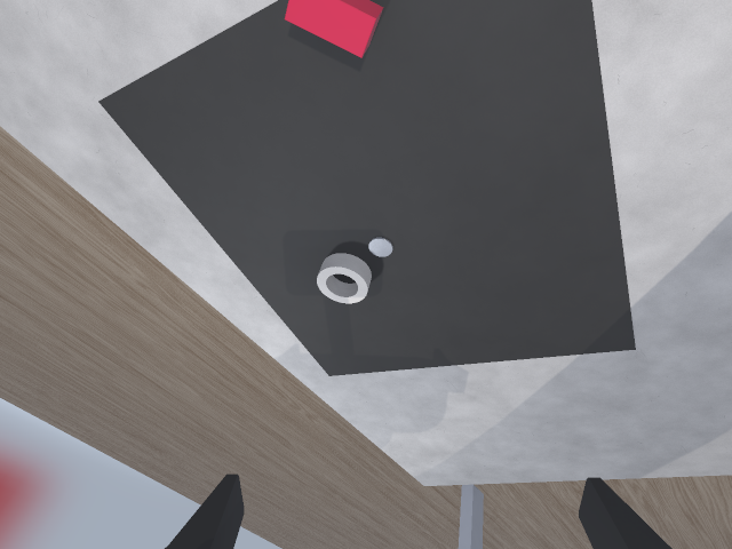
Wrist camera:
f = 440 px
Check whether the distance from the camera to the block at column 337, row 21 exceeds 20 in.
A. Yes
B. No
B

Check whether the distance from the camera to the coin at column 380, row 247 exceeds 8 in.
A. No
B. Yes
B

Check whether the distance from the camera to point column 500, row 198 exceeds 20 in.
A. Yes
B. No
B

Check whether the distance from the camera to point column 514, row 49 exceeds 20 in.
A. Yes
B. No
B

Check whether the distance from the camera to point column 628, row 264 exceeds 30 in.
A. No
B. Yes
A

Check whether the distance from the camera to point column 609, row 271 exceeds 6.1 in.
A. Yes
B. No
A

